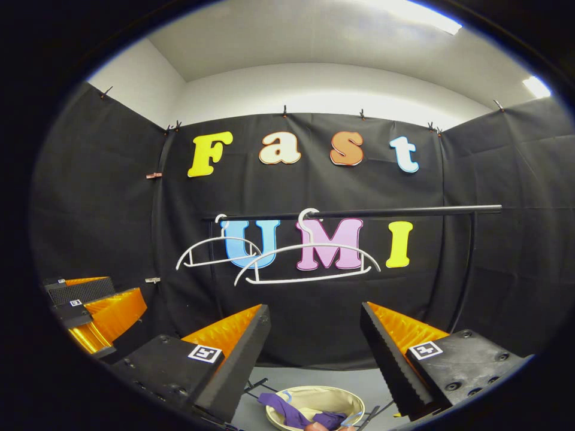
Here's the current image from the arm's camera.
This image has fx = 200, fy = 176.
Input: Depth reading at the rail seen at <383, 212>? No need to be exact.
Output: 32 centimetres.
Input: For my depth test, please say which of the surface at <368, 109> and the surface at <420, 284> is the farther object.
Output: The surface at <368, 109>.
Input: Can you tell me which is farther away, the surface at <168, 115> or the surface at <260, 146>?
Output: The surface at <168, 115>.
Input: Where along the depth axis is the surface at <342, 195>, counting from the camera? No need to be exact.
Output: 96 centimetres.
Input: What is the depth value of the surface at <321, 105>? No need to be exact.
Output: 110 centimetres.
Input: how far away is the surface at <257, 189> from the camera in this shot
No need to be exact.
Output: 98 centimetres.
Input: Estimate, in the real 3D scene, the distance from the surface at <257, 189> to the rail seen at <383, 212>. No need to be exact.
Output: 75 centimetres.
